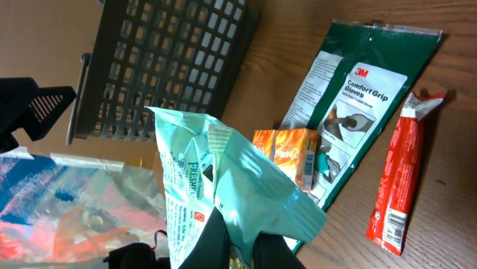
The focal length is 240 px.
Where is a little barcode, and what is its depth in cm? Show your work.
Pixel: (395, 225)
Edges: (391, 243), (397, 211)
Span in pixels = √((397 - 391)² + (243 - 211)²) = 33 px
True span ≈ 3.0 cm
Distance from the camera = focal length · true span / span in pixels = 240 · 3.0 / 33 = 21.8 cm
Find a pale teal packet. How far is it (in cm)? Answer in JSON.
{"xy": [220, 174], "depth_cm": 8.8}
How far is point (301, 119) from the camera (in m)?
0.331
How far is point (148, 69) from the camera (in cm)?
43.5
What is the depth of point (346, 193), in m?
0.268
